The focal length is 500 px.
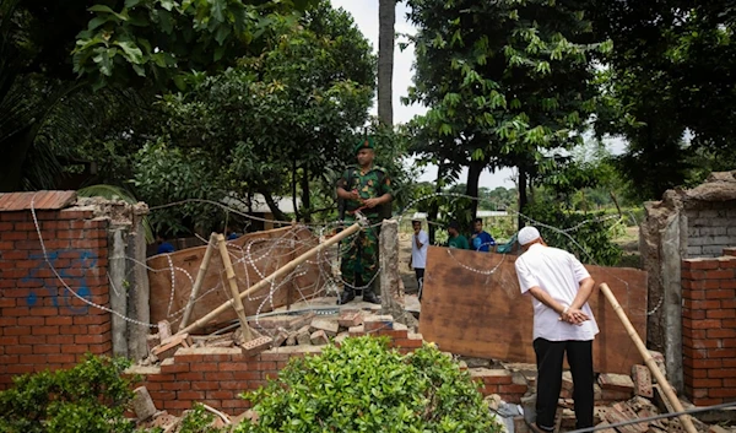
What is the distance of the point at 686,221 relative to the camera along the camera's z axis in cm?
448

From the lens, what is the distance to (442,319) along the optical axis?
4699mm

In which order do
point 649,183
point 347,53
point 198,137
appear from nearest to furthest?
point 198,137
point 649,183
point 347,53

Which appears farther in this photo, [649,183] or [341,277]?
[649,183]

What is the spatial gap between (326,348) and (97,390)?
1716 mm

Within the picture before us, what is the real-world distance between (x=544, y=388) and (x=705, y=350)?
1.60m

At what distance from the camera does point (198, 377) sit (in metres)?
4.46

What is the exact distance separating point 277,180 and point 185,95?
1.96 m

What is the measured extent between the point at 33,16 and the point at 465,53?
658cm

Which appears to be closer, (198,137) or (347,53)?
(198,137)

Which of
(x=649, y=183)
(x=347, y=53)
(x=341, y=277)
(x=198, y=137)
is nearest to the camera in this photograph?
(x=341, y=277)

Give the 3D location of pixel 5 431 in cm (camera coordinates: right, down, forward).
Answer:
(-221, 131, 307)

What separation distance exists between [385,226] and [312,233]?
155cm

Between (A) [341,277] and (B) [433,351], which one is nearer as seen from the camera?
(B) [433,351]

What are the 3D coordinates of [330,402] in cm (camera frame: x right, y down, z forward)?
(-19, 95, 258)

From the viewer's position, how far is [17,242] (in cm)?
442

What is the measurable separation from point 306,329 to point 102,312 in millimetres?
1810

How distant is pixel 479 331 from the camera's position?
4.66 meters

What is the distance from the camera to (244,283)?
17.2ft

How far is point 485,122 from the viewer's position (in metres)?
8.71

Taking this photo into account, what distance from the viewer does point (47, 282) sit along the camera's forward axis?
4434mm

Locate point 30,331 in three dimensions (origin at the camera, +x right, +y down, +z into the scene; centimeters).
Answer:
(-299, 102, 446)

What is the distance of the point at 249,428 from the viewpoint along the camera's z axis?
2.66 metres
